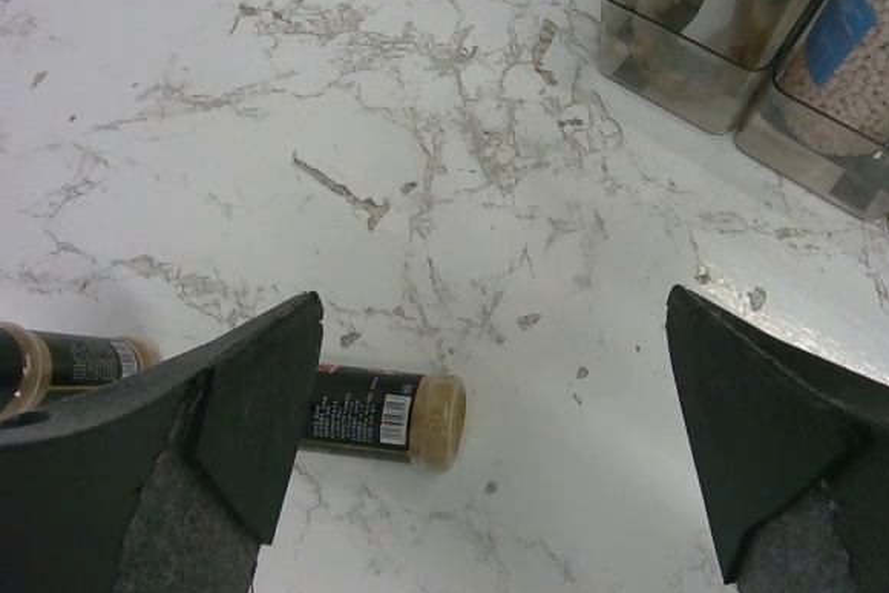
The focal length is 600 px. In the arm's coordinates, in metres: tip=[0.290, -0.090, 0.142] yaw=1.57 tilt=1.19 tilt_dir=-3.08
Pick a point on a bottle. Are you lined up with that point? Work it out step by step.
Bottle: at (379, 414)
Spot straight below the gripper: (541, 359)
Offset right in the picture ≈ -0.062 m
Offset up in the picture ≈ -0.024 m
Picture right, in the arm's axes = (cos(yaw), sin(yaw)) = (cos(1.57), sin(1.57)) = (0.001, 1.000)
Picture up, in the arm's axes = (-sin(yaw), cos(yaw)) = (-1.000, 0.001)
Move = offset right × picture right + offset up × picture up = -0.062 × (0.001, 1.000) + (-0.024) × (-1.000, 0.001) = (0.024, -0.062) m
New position = tip + move = (0.290, -0.090) + (0.024, -0.062) = (0.314, -0.152) m
Length of the move = √(0.024² + (-0.062)²) = 0.066 m
Lined up (within 0.02 m)? 0.066 ≥ 0.02, so no
